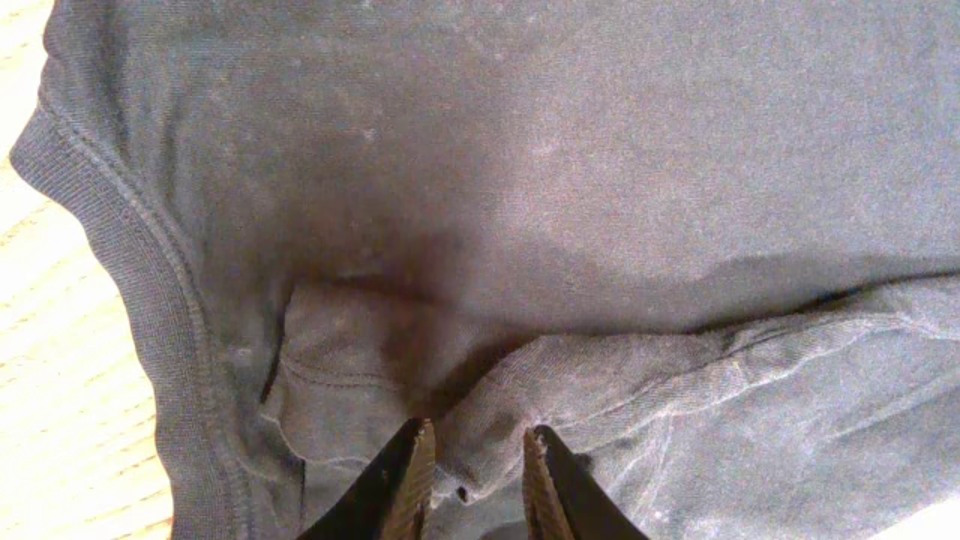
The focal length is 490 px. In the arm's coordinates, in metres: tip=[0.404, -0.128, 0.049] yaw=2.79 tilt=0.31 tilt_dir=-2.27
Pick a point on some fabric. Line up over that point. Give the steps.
Fabric: at (495, 216)
Going straight down, the gripper lands at: (460, 358)
Error right in the image ≈ 0.010 m
Error up in the image ≈ 0.041 m
Image right, in the arm's axes = (cos(yaw), sin(yaw)) = (cos(2.79), sin(2.79)) = (-0.939, 0.344)
Image up, in the arm's axes = (-sin(yaw), cos(yaw)) = (-0.344, -0.939)
Move = error right × image right + error up × image up = 0.010 × (-0.939, 0.344) + 0.041 × (-0.344, -0.939) = (-0.023, -0.035) m
New position = tip + move = (0.404, -0.128) + (-0.023, -0.035) = (0.381, -0.163) m
Length of the move = √((-0.023)² + (-0.035)²) = 0.042 m
Lined up already (within 0.02 m)? 0.042 ≥ 0.02, so no
